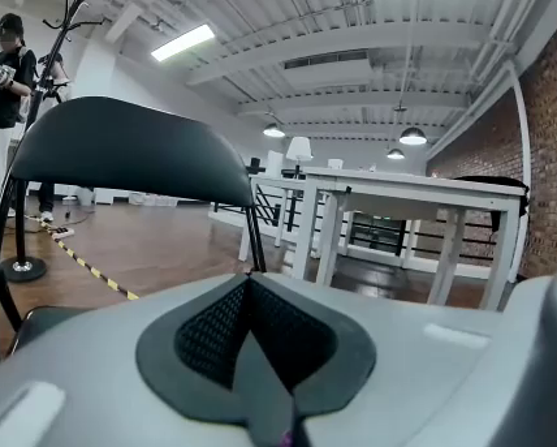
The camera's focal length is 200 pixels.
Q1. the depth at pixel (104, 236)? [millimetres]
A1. About 1354 millimetres from the camera.

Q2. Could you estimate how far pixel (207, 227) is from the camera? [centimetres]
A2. It's 253.0 centimetres away.

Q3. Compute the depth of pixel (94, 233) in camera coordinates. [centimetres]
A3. It's about 131.9 centimetres away.

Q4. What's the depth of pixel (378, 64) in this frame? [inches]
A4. The depth is 94.5 inches.

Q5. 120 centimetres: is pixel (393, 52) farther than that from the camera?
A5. yes

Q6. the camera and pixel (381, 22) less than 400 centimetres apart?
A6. yes

